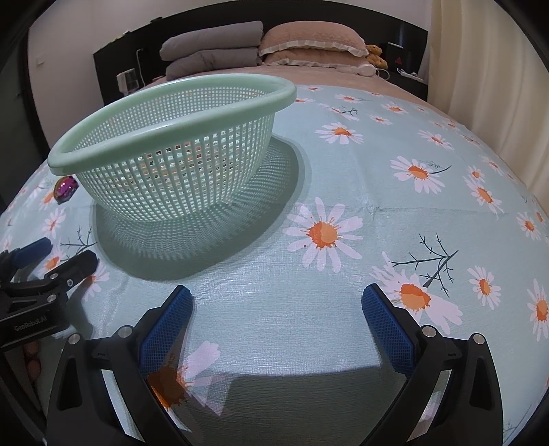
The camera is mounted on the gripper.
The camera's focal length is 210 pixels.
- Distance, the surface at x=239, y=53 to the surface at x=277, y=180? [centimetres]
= 123.6
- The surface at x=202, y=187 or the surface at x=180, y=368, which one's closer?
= surface at x=180, y=368
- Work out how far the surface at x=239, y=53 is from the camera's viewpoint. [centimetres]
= 90.2
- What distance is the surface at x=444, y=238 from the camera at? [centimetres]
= 12.7
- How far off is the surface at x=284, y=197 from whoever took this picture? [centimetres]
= 15.5
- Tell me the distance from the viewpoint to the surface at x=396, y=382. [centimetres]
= 6.8
